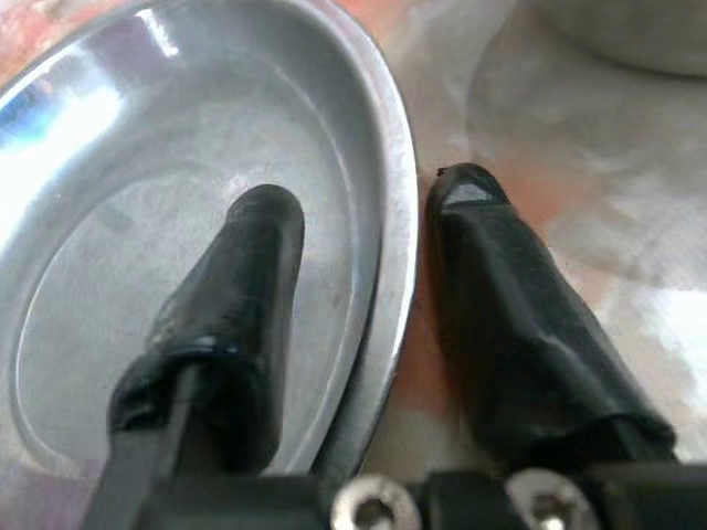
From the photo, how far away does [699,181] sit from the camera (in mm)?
86

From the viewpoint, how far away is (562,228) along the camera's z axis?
0.093 m

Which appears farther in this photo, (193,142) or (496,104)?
(193,142)

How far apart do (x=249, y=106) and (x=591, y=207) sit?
4.12 inches

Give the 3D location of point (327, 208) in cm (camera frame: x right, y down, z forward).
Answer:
(-0.6, -1.3, 11.4)

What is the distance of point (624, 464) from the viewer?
0.232ft

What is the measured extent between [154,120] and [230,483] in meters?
0.138

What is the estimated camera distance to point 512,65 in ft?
0.381

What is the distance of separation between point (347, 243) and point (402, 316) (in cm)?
4.2

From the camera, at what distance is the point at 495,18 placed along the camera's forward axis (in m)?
0.124

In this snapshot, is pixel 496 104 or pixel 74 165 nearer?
pixel 496 104

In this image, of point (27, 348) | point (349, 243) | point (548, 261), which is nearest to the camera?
point (548, 261)

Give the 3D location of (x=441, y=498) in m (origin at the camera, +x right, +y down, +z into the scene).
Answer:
(0.013, 0.034, 0.064)

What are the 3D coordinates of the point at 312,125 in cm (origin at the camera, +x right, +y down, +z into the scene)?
(-1.2, -3.8, 12.6)

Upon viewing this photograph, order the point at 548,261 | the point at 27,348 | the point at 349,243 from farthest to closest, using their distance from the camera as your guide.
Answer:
the point at 27,348 > the point at 349,243 > the point at 548,261

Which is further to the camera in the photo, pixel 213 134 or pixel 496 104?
pixel 213 134

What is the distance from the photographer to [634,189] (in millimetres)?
91

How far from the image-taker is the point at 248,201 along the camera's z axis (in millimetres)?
82

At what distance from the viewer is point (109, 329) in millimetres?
132

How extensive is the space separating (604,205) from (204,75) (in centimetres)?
13.1

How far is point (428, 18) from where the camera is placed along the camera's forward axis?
137 millimetres

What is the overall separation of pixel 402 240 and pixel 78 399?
10.8 centimetres

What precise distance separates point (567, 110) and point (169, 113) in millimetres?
130
